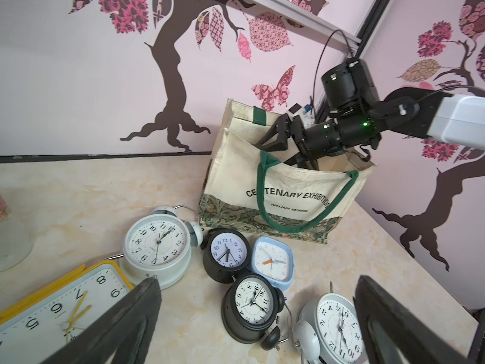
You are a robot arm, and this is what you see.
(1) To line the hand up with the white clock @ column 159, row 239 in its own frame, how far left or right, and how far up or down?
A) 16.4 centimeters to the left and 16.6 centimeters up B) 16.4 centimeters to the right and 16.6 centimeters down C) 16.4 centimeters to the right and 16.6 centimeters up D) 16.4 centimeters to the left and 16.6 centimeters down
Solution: D
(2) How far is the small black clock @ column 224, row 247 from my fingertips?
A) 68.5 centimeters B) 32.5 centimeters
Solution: B
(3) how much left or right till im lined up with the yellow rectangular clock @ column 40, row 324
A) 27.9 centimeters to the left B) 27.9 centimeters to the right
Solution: A
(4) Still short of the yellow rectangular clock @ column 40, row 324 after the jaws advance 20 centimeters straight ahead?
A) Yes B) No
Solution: B
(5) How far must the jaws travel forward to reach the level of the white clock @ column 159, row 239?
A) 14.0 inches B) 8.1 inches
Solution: B
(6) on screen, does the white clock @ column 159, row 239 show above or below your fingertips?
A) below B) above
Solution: B
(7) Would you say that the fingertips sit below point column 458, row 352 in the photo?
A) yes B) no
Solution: B
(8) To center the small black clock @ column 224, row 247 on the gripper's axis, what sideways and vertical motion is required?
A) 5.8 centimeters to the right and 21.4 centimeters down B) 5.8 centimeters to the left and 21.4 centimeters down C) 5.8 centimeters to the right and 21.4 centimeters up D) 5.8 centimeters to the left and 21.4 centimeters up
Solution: B
